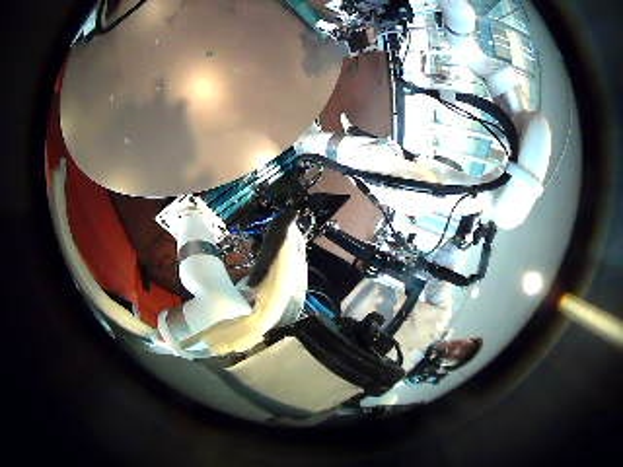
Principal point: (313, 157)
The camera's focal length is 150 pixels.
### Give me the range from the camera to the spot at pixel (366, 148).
Roughly 336 mm.

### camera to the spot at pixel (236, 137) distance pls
Roughly 291 mm.

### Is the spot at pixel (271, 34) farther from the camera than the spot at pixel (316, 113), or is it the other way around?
The spot at pixel (316, 113).

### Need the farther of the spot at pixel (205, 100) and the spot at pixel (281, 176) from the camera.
The spot at pixel (281, 176).

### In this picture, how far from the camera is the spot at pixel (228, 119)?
Roughly 271 mm.

